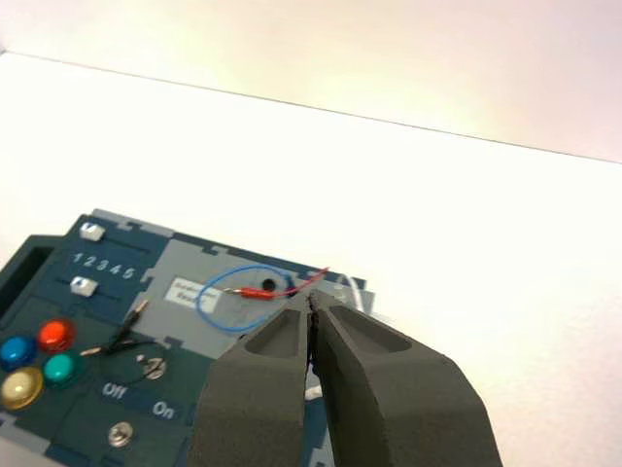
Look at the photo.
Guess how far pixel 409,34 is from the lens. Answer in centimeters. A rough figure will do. about 51 cm
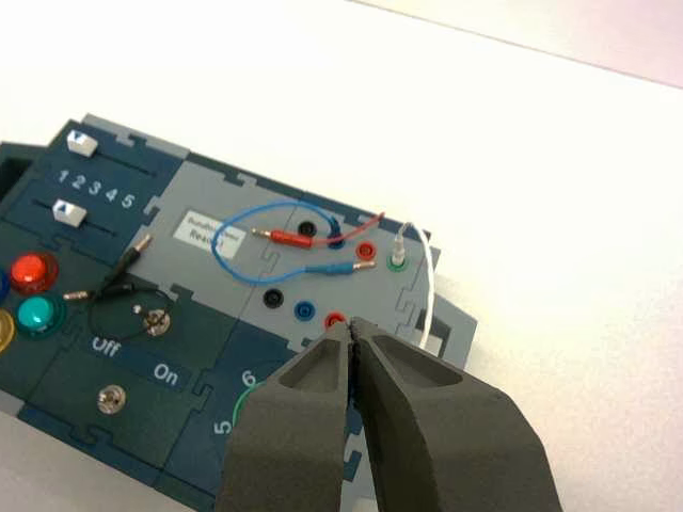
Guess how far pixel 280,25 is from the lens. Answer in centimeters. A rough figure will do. about 53 cm
